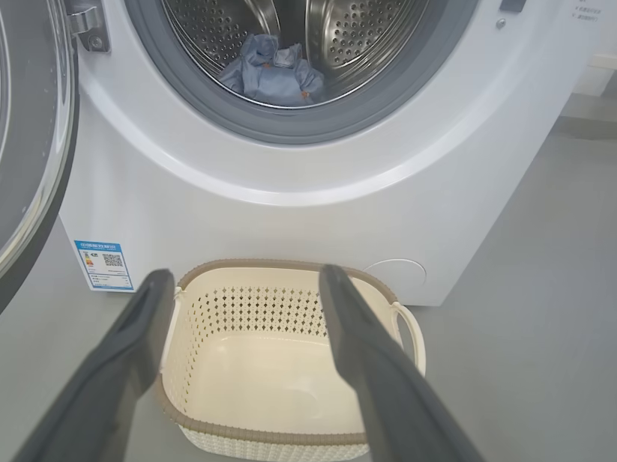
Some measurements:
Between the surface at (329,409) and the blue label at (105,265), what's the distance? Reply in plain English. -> Measured in 3D, the distance from the surface at (329,409) to the blue label at (105,265) is 36.1 centimetres.
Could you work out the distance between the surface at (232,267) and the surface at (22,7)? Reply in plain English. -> The actual distance between the surface at (232,267) and the surface at (22,7) is close to 34.3 centimetres.
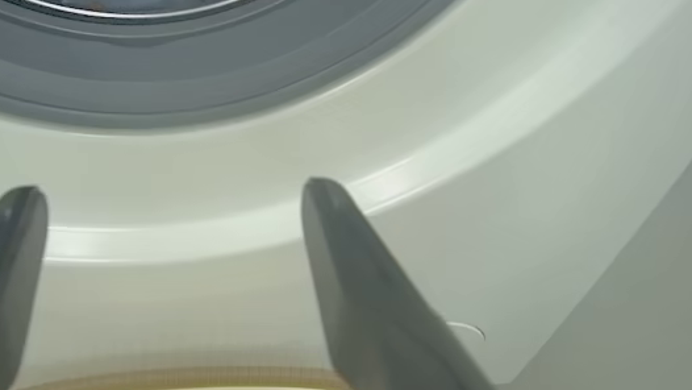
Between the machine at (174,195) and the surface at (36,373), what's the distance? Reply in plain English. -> Measured in 3D, the distance from the machine at (174,195) to the surface at (36,373) is 15.0 centimetres.
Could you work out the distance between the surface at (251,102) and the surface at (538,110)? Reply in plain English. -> The actual distance between the surface at (251,102) and the surface at (538,110) is close to 12.6 centimetres.
